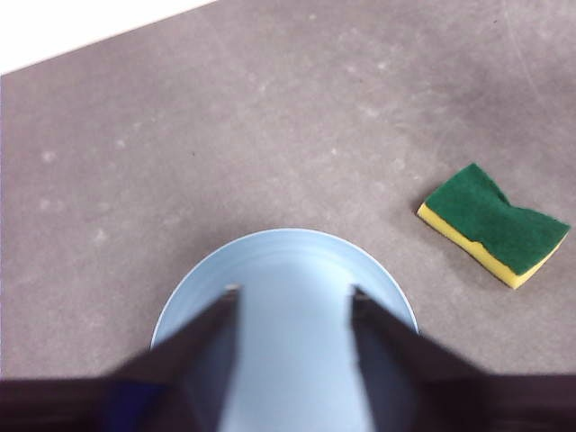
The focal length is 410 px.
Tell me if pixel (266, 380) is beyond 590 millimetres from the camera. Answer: No
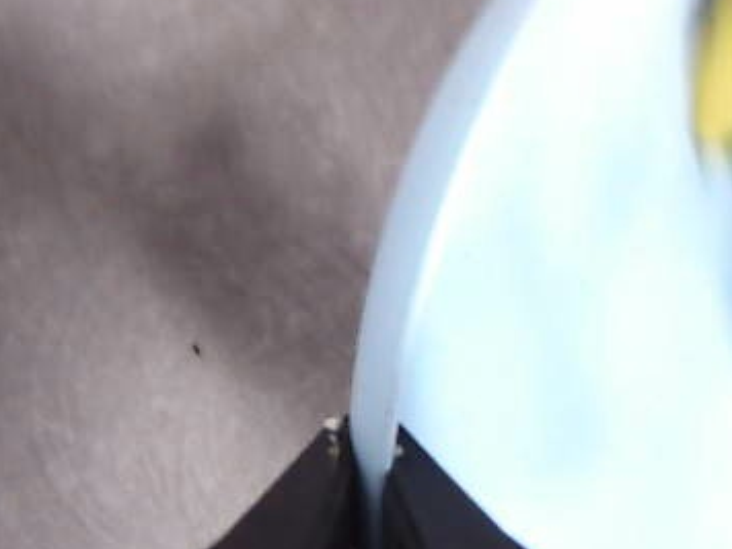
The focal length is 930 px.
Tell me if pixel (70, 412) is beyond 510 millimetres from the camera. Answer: No
